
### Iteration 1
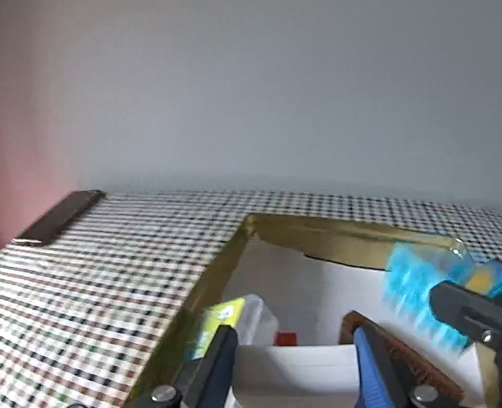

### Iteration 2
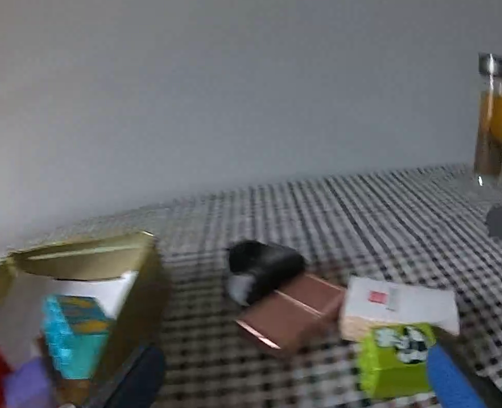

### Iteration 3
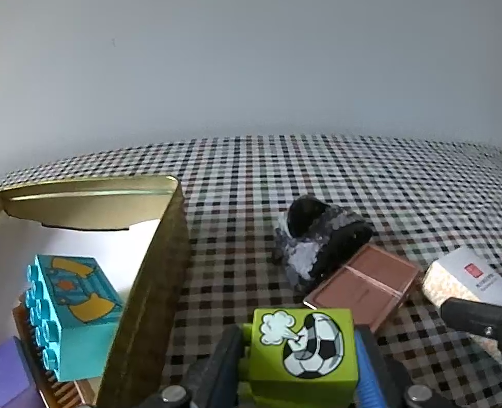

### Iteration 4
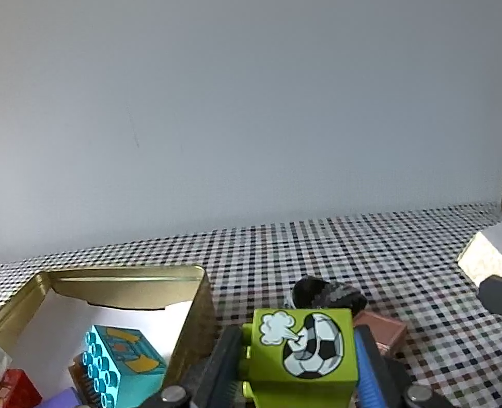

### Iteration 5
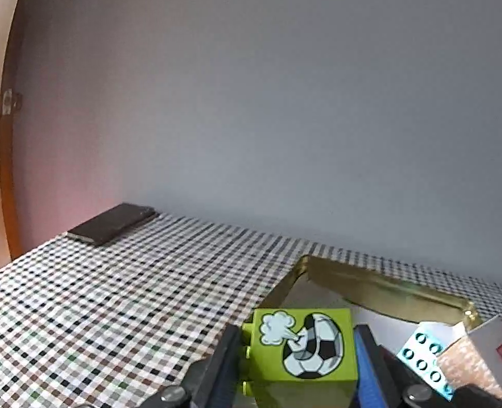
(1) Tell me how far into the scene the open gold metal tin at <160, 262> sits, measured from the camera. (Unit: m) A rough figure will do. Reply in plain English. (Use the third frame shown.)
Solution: The open gold metal tin at <160, 262> appears at a camera distance of 0.15 m.
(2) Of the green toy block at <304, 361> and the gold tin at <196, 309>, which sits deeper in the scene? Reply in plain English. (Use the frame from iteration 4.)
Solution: Between the green toy block at <304, 361> and the gold tin at <196, 309>, the more distant from the lens is the gold tin.
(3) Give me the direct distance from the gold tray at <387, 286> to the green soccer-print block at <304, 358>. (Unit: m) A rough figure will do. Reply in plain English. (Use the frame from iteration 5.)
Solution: Measured in 3D, the distance from the gold tray at <387, 286> to the green soccer-print block at <304, 358> is 0.23 m.
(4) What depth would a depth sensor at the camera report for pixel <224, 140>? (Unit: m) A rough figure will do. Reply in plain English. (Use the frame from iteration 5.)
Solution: The estimated depth of pixel <224, 140> from the camera is 0.51 m.
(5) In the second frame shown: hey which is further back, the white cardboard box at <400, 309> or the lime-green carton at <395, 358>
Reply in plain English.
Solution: As for the white cardboard box at <400, 309> and the lime-green carton at <395, 358>, the farther away is the white cardboard box.
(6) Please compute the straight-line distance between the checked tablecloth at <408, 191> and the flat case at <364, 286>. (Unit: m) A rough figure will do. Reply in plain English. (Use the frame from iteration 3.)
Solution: Going straight from the checked tablecloth at <408, 191> to the flat case at <364, 286> covers 0.17 m.
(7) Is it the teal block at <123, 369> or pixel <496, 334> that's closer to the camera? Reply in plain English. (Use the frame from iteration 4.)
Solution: Between pixel <496, 334> and the teal block at <123, 369>, the nearer to the camera turns out to be the teal block at <123, 369>.
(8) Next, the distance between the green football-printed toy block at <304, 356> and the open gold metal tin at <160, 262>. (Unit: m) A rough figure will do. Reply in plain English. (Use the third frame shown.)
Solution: The Euclidean distance from the green football-printed toy block at <304, 356> to the open gold metal tin at <160, 262> measures 0.09 m.
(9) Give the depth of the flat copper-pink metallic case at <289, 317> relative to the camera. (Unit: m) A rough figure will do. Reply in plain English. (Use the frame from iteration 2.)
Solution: From where the picture was taken, the flat copper-pink metallic case at <289, 317> is about 0.19 m away.
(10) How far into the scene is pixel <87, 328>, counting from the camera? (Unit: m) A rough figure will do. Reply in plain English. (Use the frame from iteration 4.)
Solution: From the lens, pixel <87, 328> is about 0.24 m away.
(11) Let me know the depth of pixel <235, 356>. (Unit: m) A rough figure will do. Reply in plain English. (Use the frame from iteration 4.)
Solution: Pixel <235, 356> has a depth from the camera of 0.10 m.
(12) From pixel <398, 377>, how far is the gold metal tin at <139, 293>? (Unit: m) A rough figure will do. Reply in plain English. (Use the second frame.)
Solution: The segment joining pixel <398, 377> and the gold metal tin at <139, 293> has a length of 0.17 m.
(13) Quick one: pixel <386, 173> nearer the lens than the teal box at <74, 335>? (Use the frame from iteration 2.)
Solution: Nope
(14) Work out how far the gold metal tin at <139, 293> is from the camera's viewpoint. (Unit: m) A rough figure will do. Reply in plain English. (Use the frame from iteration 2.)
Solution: The gold metal tin at <139, 293> has a depth from the camera of 0.20 m.
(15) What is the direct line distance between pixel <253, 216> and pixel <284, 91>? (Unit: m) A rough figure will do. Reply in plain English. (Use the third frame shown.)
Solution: The straight-line distance between pixel <253, 216> and pixel <284, 91> is 0.20 m.
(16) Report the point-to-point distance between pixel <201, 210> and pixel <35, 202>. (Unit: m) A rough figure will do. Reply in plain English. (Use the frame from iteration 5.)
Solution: The Euclidean distance from pixel <201, 210> to pixel <35, 202> measures 0.49 m.
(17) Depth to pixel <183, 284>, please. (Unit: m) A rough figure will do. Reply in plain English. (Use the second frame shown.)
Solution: The photo places pixel <183, 284> at a depth of 0.27 m.
